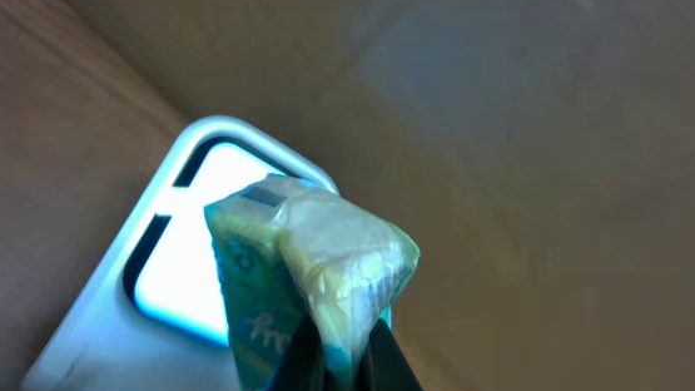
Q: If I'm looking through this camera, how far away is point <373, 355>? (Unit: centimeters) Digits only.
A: 7.4
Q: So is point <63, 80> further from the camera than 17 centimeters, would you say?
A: yep
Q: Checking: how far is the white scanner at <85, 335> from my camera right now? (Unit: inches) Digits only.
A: 5.5
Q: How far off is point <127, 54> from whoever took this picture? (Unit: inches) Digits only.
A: 10.4
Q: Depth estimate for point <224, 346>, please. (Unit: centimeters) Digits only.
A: 16.0
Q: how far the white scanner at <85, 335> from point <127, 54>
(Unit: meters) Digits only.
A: 0.194
